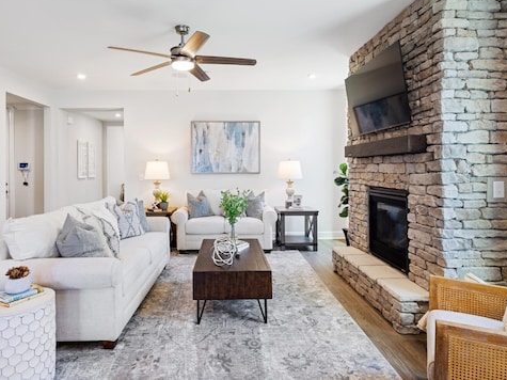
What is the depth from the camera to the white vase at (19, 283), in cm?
202.1
